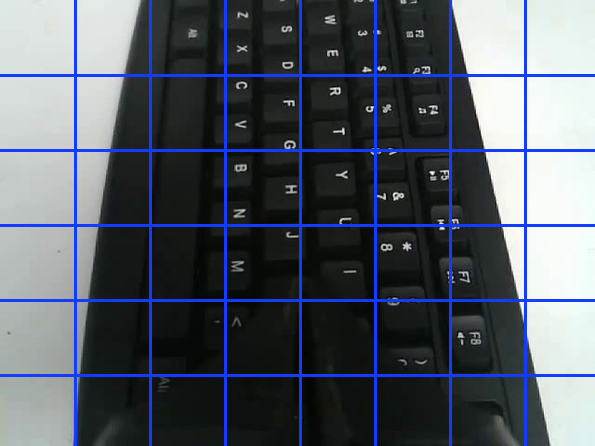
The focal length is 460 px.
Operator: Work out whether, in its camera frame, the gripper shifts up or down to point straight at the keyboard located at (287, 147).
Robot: up
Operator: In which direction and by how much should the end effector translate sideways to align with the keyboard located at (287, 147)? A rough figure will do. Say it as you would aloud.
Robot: left four millimetres
